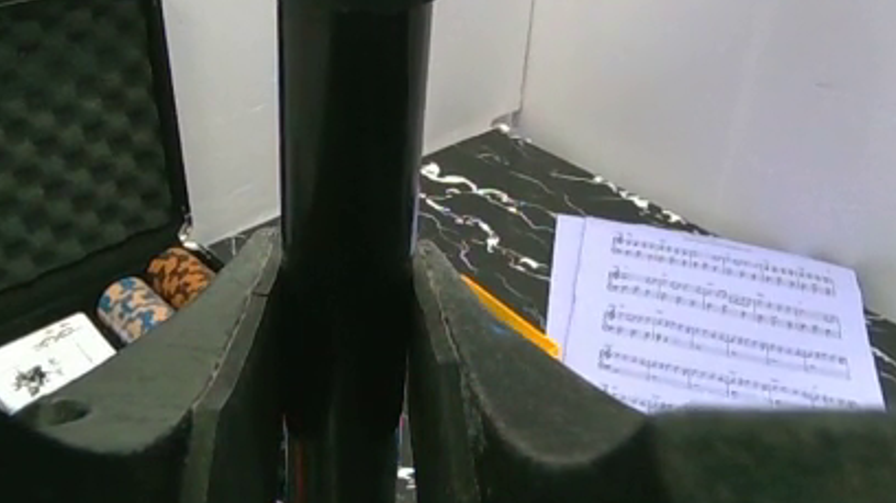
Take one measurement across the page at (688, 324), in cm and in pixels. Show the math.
Physical span ≈ 21.2 cm
Edge pixels: (571, 306), (870, 353)
Span in pixels = √((870 − 571)² + (353 − 306)²) = 303 px
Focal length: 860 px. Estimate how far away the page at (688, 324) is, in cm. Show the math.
Depth = focal length × physical span / span in pixels = 860 × 21.2 / 303 = 60.2 cm
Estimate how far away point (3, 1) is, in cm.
52.3
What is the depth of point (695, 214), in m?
0.789
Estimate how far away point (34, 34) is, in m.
0.542
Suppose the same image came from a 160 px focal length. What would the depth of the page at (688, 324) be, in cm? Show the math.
Depth = focal length × physical span / span in pixels = 160 × 21.2 / 303 = 11.2 cm
